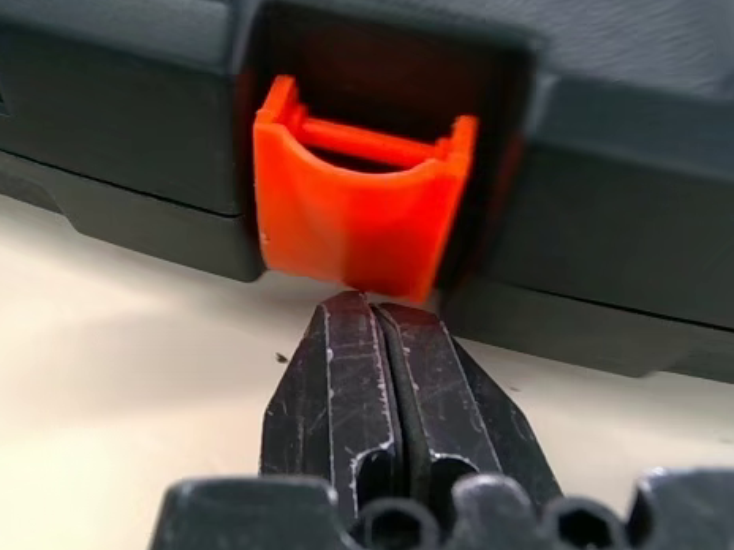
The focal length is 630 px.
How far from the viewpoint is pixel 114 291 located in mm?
114

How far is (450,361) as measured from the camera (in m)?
0.075

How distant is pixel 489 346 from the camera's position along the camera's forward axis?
0.112m

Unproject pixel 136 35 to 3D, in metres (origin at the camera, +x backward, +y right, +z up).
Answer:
(-0.071, -0.026, 0.027)

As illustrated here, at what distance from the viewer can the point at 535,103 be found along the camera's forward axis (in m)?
0.068

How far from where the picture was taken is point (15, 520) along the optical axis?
9.4 cm

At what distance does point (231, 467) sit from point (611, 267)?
0.210 ft

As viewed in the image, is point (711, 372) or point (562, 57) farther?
point (711, 372)

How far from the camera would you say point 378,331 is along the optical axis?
0.271 ft

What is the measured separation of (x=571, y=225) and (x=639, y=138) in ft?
0.042

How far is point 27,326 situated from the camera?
11.0cm

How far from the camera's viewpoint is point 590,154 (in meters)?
0.068

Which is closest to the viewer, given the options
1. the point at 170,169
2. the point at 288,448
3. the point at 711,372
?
the point at 288,448

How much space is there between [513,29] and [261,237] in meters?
0.044

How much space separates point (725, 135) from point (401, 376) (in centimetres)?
4.3

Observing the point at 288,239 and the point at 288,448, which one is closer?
the point at 288,448

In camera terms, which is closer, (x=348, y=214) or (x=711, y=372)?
(x=348, y=214)

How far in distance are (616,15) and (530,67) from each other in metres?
0.012

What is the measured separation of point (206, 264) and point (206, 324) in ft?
0.036

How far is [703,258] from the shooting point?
0.078 m

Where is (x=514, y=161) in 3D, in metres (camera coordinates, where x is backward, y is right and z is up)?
(-0.071, 0.016, 0.013)

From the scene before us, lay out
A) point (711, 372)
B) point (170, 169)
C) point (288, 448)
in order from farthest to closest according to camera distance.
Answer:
point (711, 372) → point (170, 169) → point (288, 448)

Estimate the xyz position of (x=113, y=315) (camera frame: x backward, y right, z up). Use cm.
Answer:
(-11.1, -4.6, -0.7)
